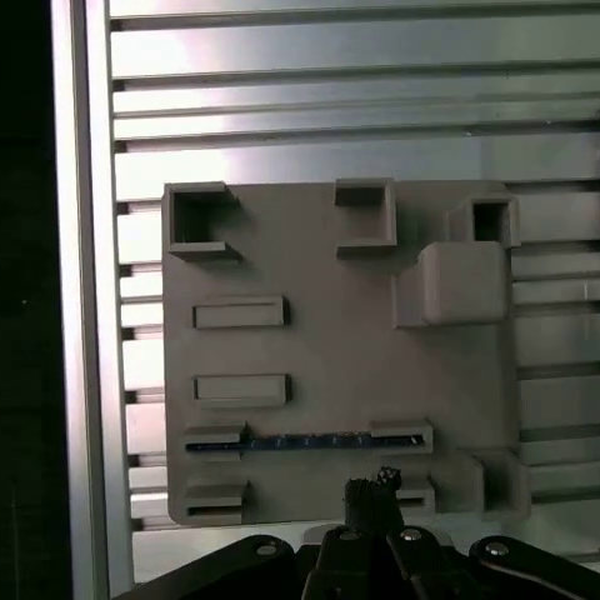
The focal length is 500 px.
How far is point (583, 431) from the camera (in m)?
0.317
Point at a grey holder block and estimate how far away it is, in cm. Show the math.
Position in the image: (456, 286)
Edge pixels: (448, 242), (451, 323)
Apparent size = √((451 - 448)² + (323 - 242)²) = 81 px
True size ≈ 2.8 cm
Depth = focal length · true size / apparent size = 500 · 2.8 / 81 = 17.3 cm
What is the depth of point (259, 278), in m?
0.306
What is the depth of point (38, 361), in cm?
109.9
